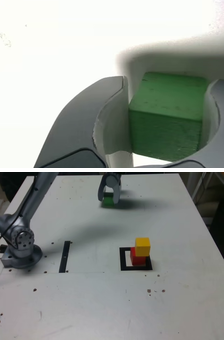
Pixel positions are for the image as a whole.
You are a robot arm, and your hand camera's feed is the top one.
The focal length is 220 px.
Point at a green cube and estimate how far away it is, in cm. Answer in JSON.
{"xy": [167, 116], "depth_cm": 10.8}
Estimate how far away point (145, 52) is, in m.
0.14
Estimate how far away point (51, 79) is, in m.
0.18
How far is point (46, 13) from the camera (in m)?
0.15
